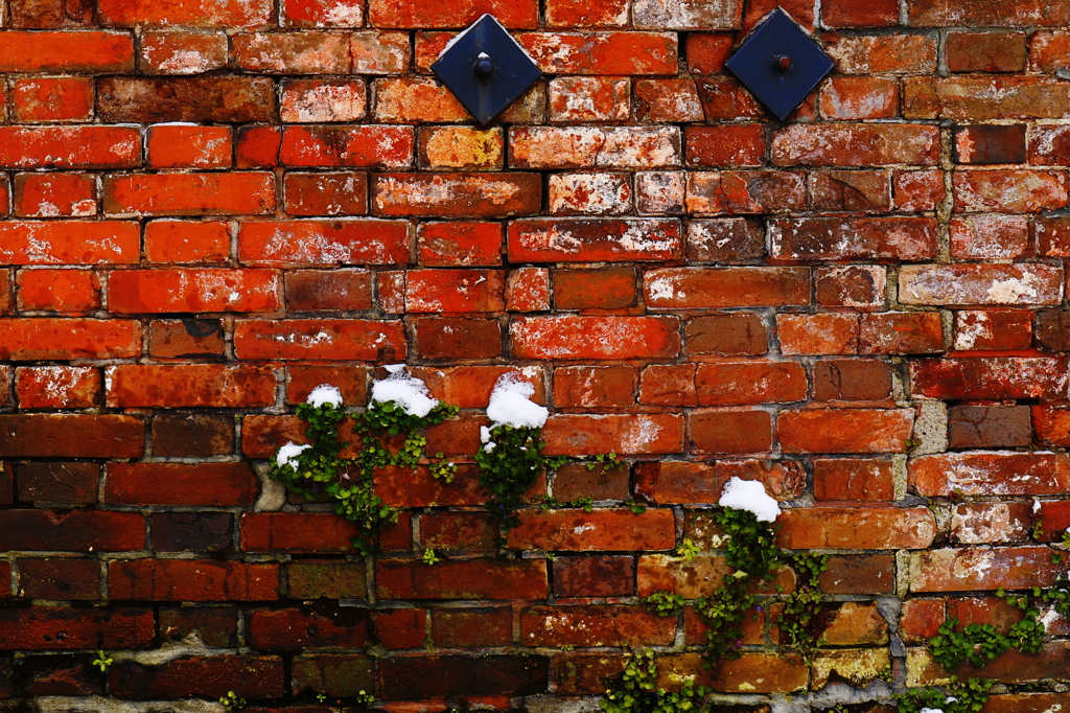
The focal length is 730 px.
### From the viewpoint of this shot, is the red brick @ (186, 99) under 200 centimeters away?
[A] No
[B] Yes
B

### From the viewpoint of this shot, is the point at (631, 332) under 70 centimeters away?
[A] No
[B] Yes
A

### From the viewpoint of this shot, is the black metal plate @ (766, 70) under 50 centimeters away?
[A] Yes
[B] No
B

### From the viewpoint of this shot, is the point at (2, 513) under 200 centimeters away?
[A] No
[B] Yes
B

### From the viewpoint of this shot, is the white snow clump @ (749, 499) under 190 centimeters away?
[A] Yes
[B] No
A

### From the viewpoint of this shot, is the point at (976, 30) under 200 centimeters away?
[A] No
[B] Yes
B

